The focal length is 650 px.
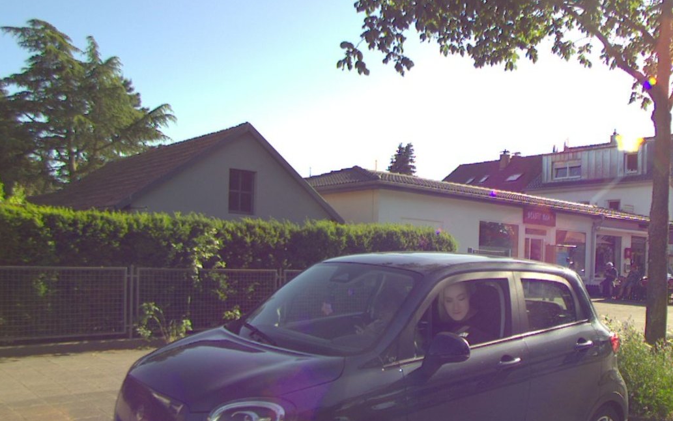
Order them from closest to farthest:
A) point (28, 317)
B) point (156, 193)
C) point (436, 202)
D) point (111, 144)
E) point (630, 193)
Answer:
point (28, 317) → point (156, 193) → point (436, 202) → point (630, 193) → point (111, 144)

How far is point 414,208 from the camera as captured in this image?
1977 centimetres

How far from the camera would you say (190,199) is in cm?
1525

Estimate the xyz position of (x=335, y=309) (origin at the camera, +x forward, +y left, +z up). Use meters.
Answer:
(4.67, 0.01, -0.70)

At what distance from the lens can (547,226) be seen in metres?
24.6

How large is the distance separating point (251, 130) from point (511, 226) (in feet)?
38.4

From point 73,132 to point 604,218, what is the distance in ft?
115

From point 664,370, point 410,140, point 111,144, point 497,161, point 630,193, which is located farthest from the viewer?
point 410,140

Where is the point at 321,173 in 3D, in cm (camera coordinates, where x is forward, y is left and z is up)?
(2333, 50, 125)

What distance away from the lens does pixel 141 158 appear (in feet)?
63.3

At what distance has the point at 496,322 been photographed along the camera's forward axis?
159 inches

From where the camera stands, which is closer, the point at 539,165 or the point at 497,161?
the point at 539,165

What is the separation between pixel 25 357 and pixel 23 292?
3.45 ft

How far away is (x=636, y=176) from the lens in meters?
38.2

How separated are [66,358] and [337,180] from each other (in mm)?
12595

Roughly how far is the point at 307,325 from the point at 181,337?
962mm

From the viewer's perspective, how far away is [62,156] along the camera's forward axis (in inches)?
1791

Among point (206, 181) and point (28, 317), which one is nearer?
point (28, 317)

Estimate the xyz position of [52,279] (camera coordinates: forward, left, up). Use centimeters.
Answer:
(885, 378, -91)

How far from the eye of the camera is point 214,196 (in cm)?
1562

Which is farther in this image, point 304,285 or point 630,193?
point 630,193

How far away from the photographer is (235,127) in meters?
15.9

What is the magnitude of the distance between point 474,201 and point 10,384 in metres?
17.1
